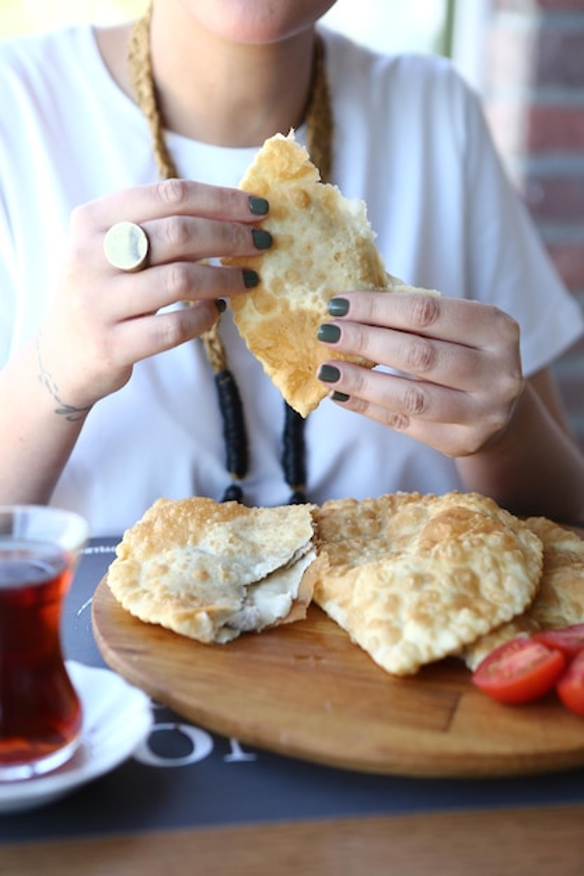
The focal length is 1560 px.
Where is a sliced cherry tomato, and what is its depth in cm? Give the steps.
Position in the image: (520, 670)
Endpoints: (474, 682), (565, 661)
Size in pixels = √((565 - 474)² + (682 - 661)²) = 93 px
Physical size ≈ 5.3 cm
Distance = focal length × physical size / size in pixels = 1560 × 5.3 / 93 = 88.9 cm
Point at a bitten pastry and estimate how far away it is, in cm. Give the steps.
Position in the image: (301, 269)
Endpoints: (299, 412), (304, 149)
Size in pixels = √((304 - 299)² + (412 - 149)²) = 263 px
Physical size ≈ 17.5 cm
Distance = focal length × physical size / size in pixels = 1560 × 17.5 / 263 = 103.8 cm
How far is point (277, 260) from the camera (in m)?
1.035
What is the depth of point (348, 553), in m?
1.017
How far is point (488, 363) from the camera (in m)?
1.052
